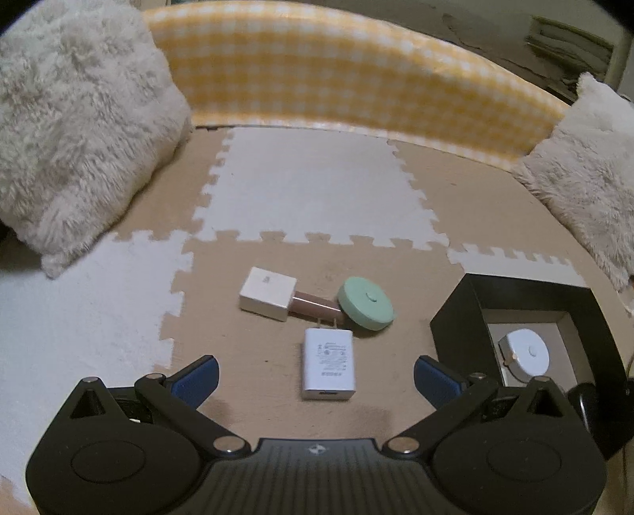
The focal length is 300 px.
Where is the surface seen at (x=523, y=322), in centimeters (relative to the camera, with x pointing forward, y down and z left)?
(26.3, 3.6, -22.7)

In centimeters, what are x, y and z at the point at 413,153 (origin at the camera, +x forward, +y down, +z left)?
(47.9, -24.8, -17.9)

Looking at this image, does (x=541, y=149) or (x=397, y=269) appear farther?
(x=541, y=149)

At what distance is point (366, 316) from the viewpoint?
0.22 m

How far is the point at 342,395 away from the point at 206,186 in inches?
11.58

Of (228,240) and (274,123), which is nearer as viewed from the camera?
(228,240)

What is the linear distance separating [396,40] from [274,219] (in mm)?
357

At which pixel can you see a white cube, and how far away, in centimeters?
(267, 293), 22.9 centimeters

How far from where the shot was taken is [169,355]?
0.21 meters

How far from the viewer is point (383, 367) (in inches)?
8.86

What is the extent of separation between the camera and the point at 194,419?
0.228 ft

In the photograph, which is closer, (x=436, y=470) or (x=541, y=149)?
(x=436, y=470)

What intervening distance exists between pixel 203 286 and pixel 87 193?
0.17 meters

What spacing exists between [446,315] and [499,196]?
36.7cm

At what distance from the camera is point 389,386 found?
215 millimetres

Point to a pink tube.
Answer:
(312, 307)

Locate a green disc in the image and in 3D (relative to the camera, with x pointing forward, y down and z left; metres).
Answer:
[366, 303], at (0.230, 0.011, -0.040)

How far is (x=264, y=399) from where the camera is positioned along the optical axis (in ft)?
0.65

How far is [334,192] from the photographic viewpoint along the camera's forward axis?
1.183ft

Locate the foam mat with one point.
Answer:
(277, 190)

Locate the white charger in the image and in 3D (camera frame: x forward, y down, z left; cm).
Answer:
(328, 364), at (19.6, 5.1, -0.9)

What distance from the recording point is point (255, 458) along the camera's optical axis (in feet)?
0.18
